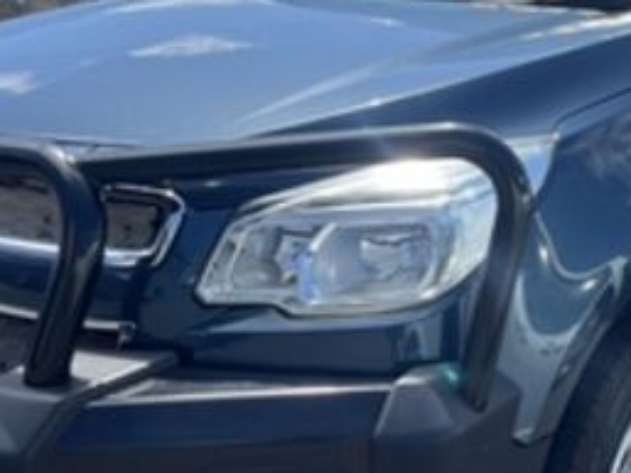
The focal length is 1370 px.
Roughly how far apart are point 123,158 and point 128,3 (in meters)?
1.42

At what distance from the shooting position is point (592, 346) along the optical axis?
7.91 ft

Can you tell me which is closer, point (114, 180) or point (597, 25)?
point (114, 180)

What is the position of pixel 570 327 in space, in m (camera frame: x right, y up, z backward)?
(0.44, -0.16, -2.34)

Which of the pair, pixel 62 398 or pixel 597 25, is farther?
pixel 597 25

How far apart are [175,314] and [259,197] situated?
0.78 feet

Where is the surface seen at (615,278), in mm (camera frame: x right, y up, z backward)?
(538, -75, -2430)

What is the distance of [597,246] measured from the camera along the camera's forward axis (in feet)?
7.88

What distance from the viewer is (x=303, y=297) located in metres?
2.24

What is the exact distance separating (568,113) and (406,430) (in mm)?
731

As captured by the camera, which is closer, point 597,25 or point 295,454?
point 295,454

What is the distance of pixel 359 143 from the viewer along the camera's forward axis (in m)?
2.12

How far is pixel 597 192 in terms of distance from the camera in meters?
2.44

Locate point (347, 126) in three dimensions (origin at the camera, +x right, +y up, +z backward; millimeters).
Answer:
(56, 190, -2371)

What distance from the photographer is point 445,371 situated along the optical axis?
7.19 feet

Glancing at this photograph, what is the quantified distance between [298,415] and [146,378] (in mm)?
258

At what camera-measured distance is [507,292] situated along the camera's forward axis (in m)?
2.18

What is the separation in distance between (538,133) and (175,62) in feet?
2.53

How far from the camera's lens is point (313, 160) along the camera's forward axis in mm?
2143

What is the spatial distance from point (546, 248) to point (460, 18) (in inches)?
37.2

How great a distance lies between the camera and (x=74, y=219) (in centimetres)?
214
